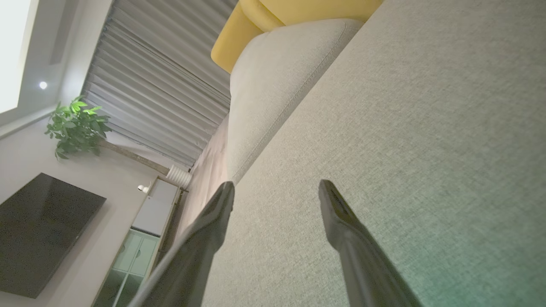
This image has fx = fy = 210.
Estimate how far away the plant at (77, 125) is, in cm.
265.7
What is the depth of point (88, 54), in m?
2.893
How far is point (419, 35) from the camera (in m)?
0.193
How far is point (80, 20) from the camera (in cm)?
266.5
